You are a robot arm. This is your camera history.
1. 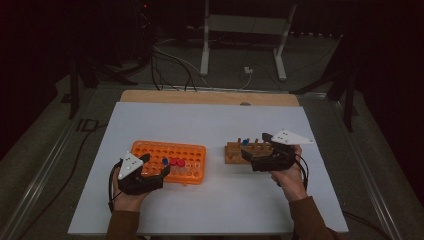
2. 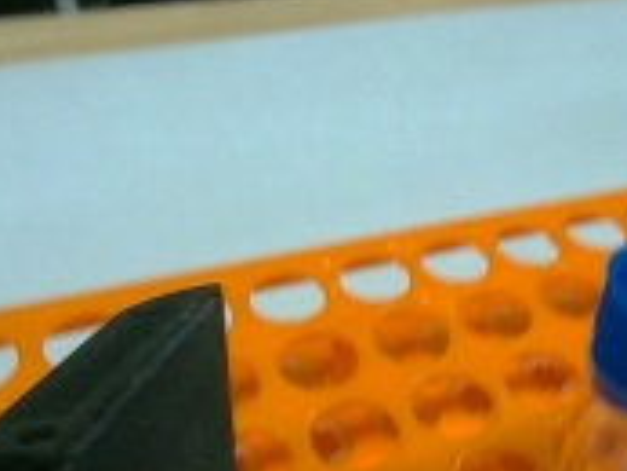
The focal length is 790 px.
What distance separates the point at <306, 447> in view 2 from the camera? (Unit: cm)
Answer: 15.6
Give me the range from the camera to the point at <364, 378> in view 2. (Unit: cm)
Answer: 17.1
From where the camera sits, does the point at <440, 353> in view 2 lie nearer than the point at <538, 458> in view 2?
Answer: No.
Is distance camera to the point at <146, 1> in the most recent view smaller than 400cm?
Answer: Yes.
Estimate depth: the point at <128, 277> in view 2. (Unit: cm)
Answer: 27.5
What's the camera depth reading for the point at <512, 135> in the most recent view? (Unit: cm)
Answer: 35.2
